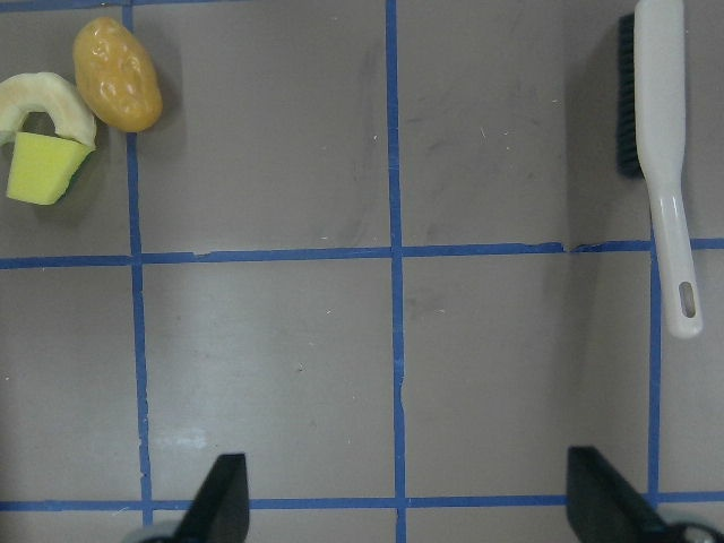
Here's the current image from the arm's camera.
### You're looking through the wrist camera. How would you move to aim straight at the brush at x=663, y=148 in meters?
right 0.226 metres; up 0.130 metres

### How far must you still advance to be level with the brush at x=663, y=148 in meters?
0.279 metres

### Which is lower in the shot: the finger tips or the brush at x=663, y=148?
the finger tips

